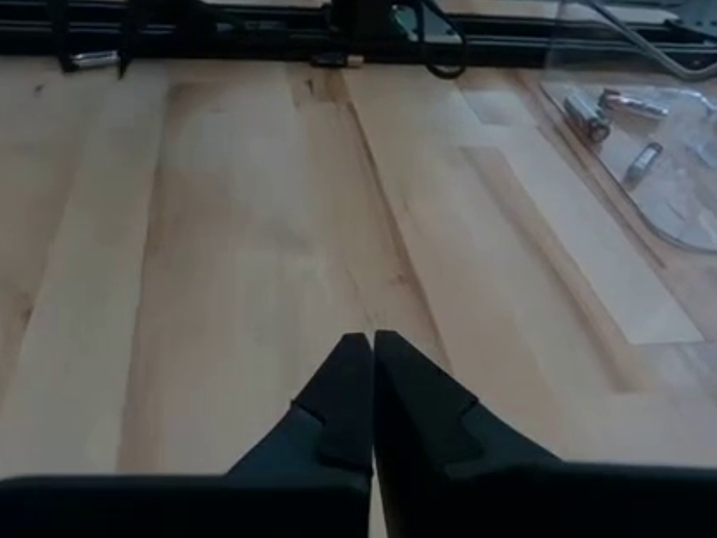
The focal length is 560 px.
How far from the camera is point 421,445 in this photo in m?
0.067

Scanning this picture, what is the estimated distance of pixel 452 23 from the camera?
501mm

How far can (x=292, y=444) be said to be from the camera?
64 millimetres

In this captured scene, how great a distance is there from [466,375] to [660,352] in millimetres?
100

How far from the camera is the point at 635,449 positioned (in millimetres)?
237

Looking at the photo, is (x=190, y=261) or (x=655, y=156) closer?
(x=190, y=261)

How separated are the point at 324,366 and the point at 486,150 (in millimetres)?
333

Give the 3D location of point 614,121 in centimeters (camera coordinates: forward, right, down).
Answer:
(44.3, 19.3, -11.2)

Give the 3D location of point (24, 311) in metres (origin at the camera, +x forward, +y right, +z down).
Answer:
(0.238, -0.150, 0.019)

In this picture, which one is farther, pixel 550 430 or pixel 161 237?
pixel 161 237

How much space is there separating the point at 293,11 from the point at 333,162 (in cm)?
20.0

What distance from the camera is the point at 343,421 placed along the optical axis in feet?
0.232

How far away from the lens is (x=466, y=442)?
0.066 m

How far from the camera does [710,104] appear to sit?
496mm

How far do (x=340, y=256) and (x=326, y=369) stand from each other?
0.209 meters

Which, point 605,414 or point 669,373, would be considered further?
point 669,373

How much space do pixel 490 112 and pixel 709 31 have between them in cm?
29.9

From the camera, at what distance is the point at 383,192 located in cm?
34.2

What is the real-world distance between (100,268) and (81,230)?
0.032 metres

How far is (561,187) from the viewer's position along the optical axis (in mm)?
373

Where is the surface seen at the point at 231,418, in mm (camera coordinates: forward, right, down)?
(217, -50, 58)

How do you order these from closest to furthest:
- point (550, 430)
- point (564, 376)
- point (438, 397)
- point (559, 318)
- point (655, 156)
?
point (438, 397)
point (550, 430)
point (564, 376)
point (559, 318)
point (655, 156)

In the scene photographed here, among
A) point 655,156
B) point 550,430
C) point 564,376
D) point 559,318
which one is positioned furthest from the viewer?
point 655,156
